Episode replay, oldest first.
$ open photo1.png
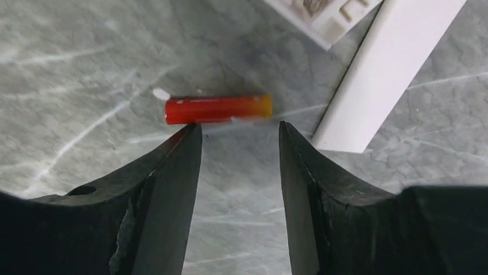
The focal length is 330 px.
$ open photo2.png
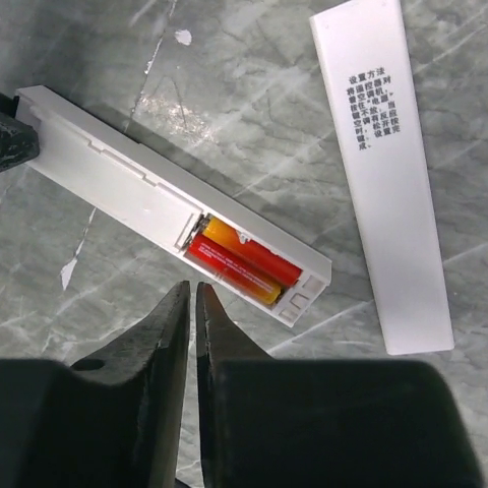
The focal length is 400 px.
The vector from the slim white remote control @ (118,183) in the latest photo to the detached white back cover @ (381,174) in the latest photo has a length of 105 millimeters.
